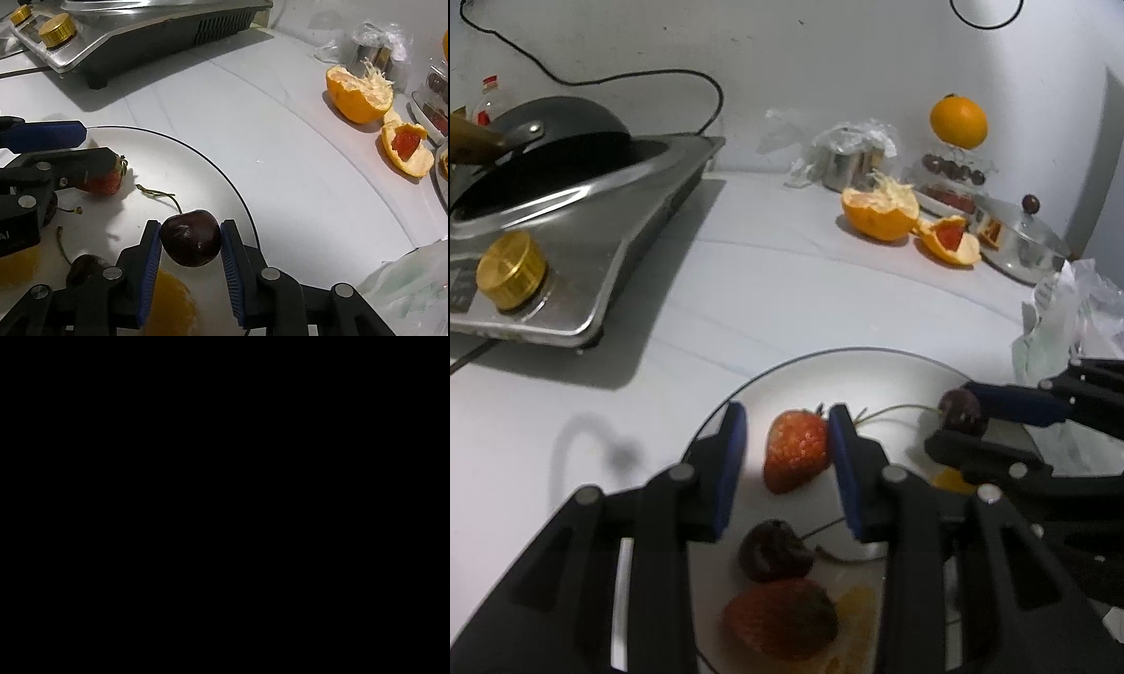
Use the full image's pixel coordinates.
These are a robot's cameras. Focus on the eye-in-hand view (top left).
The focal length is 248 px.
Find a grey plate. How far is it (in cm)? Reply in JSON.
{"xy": [186, 172], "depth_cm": 15.9}
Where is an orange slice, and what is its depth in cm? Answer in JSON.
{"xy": [169, 317], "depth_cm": 9.9}
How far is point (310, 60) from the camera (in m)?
0.382
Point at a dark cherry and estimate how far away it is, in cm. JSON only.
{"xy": [191, 239], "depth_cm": 10.6}
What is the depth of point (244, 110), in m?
0.255
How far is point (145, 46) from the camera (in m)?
0.271
